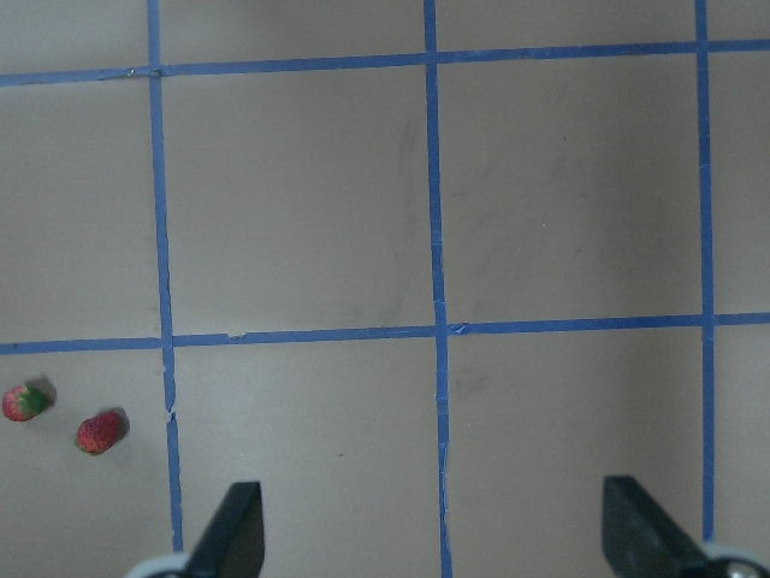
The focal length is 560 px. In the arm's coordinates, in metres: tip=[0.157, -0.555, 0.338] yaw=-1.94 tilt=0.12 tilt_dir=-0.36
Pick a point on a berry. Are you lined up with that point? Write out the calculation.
Berry: pixel (25, 402)
Where the gripper would land: (406, 362)
Offset right in the picture ≈ -0.324 m
Offset up in the picture ≈ -0.025 m
Picture right, in the arm's axes = (cos(yaw), sin(yaw)) = (cos(-1.94), sin(-1.94)) = (-0.361, -0.933)
Picture up, in the arm's axes = (-sin(yaw), cos(yaw)) = (0.933, -0.361)
Move = offset right × picture right + offset up × picture up = -0.324 × (-0.361, -0.933) + (-0.025) × (0.933, -0.361) = (0.094, 0.311) m
New position = tip + move = (0.157, -0.555) + (0.094, 0.311) = (0.251, -0.244) m
Distance to move = √(0.094² + 0.311²) = 0.325 m
Lined up (within 0.02 m)? 0.325 ≥ 0.02, so no
